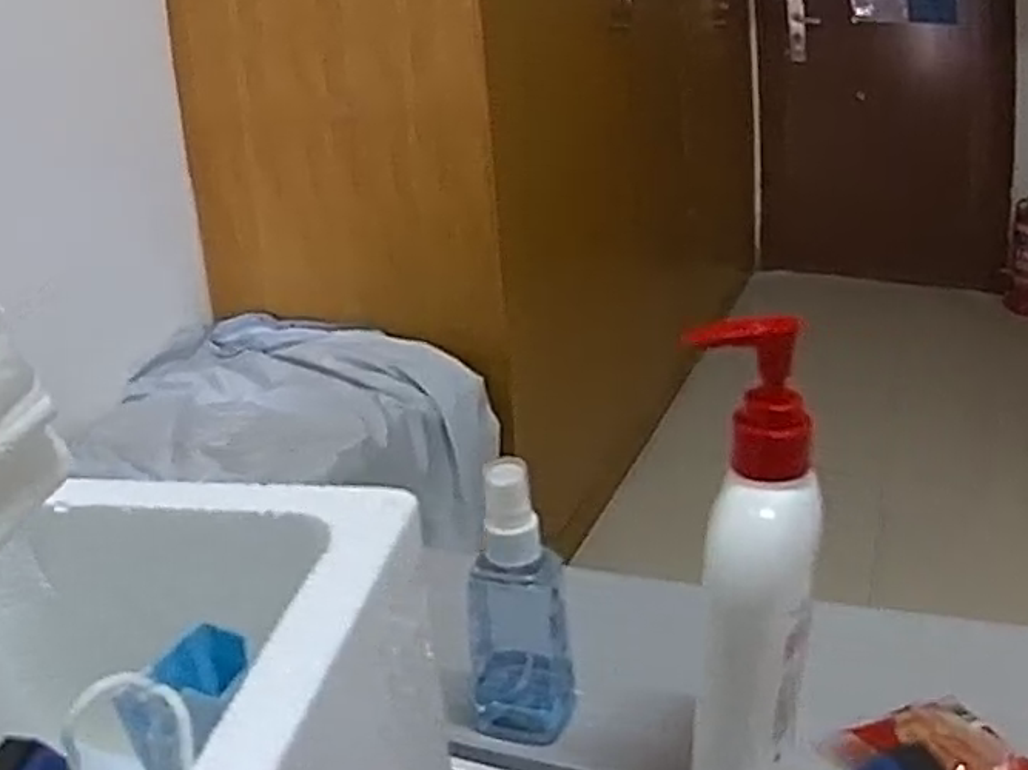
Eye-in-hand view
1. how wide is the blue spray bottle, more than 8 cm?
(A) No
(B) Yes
(A) No
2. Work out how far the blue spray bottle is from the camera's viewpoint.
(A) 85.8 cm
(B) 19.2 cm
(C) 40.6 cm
(C) 40.6 cm
